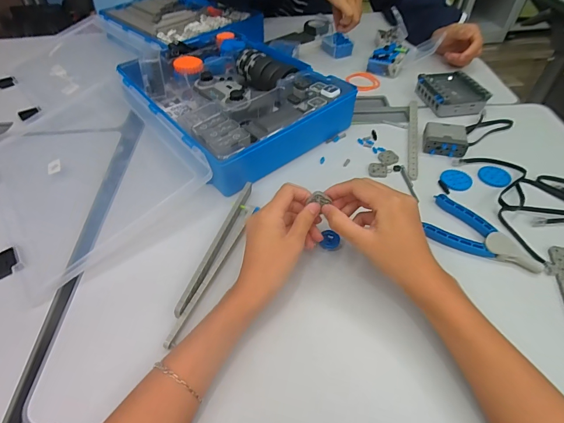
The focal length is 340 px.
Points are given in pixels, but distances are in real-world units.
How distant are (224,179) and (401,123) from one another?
1.070ft

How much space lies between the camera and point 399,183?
488mm

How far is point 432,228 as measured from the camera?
421 millimetres

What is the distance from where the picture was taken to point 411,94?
2.118 ft

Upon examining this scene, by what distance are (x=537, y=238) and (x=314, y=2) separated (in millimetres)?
808

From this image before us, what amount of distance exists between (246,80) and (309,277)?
41.2 cm

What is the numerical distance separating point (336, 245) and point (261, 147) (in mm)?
164

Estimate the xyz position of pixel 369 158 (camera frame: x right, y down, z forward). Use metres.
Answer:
(0.129, -0.079, 0.521)

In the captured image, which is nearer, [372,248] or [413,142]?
[372,248]

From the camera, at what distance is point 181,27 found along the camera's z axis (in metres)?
0.728

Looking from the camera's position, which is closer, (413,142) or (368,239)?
(368,239)

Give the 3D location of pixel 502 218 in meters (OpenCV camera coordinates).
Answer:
(0.272, 0.008, 0.446)

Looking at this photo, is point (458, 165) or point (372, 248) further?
point (458, 165)

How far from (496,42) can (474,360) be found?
2461 mm

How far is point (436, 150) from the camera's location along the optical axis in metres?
0.522

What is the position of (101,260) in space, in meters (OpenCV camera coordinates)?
(-0.216, 0.058, 0.384)

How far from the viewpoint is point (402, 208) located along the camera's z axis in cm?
32.7

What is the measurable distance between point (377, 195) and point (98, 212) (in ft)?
1.204

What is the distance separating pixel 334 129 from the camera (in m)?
0.555

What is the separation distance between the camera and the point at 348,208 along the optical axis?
15.16 inches

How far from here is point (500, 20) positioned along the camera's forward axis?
6.749ft

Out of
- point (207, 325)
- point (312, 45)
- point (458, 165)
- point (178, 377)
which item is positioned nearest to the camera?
point (178, 377)

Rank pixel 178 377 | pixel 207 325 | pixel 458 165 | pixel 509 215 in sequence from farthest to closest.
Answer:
pixel 458 165, pixel 509 215, pixel 207 325, pixel 178 377
